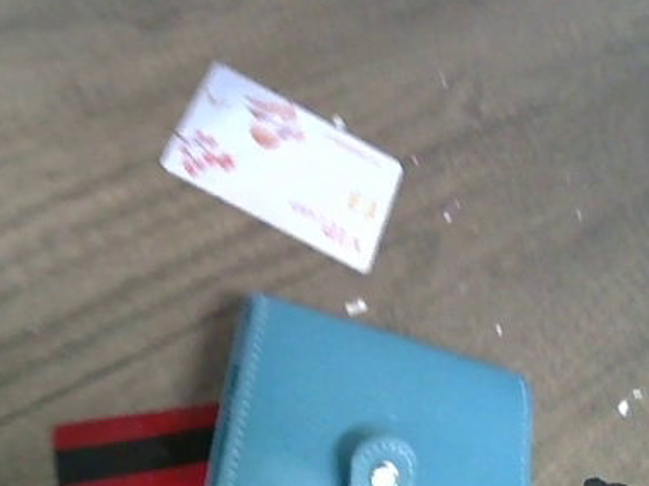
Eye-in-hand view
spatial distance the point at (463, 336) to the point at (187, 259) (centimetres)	10.9
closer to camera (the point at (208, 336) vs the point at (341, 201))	point at (208, 336)
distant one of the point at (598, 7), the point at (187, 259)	point at (598, 7)
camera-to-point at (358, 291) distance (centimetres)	25.0
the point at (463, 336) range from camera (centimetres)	26.1
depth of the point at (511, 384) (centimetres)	23.8
